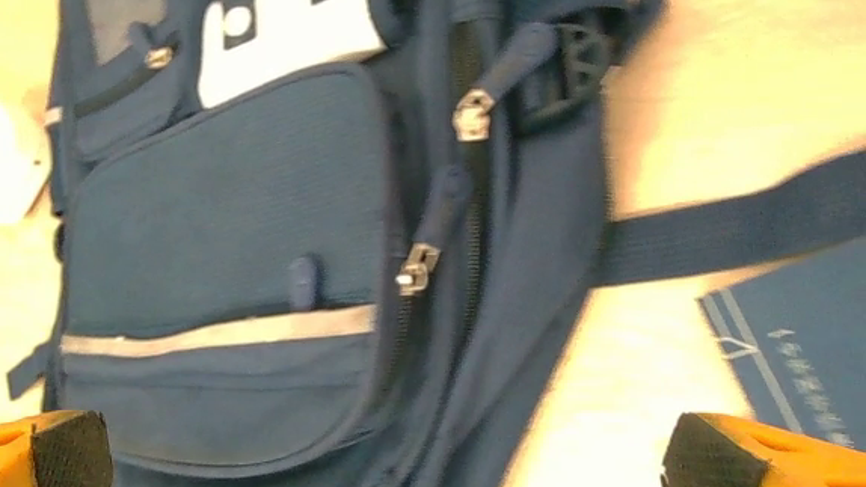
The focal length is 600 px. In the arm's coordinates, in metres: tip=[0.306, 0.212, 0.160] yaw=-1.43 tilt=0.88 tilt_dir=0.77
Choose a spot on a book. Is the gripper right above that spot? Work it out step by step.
Book: at (786, 326)
Going straight down, the gripper lands at: (626, 389)
Offset right in the picture ~ 0.049 m
Offset up in the picture ~ 0.020 m
Picture right, in the arm's axes = (cos(yaw), sin(yaw)) = (cos(-1.43), sin(-1.43)) = (0.140, -0.990)
Picture up, in the arm's axes = (-sin(yaw), cos(yaw)) = (0.990, 0.140)
Move = offset right * picture right + offset up * picture up = 0.049 * (0.140, -0.990) + 0.020 * (0.990, 0.140) = (0.027, -0.046) m
Goal = tip + move = (0.306, 0.212) + (0.027, -0.046) = (0.333, 0.166) m
Length of the move = sqrt(0.027**2 + (-0.046)**2) = 0.053 m
Lined up (within 0.02 m)? 0.053 >= 0.02, so no
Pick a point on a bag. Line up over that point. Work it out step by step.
Bag: at (338, 240)
Going straight down, the gripper lands at: (626, 389)
Offset right in the picture ~ -0.083 m
Offset up in the picture ~ 0.053 m
Picture right, in the arm's axes = (cos(yaw), sin(yaw)) = (cos(-1.43), sin(-1.43)) = (0.140, -0.990)
Picture up, in the arm's axes = (-sin(yaw), cos(yaw)) = (0.990, 0.140)
Move = offset right * picture right + offset up * picture up = -0.083 * (0.140, -0.990) + 0.053 * (0.990, 0.140) = (0.041, 0.090) m
Goal = tip + move = (0.306, 0.212) + (0.041, 0.090) = (0.347, 0.302) m
Length of the move = sqrt(0.041**2 + 0.090**2) = 0.099 m
Lined up already (within 0.02 m)? 0.099 >= 0.02, so no
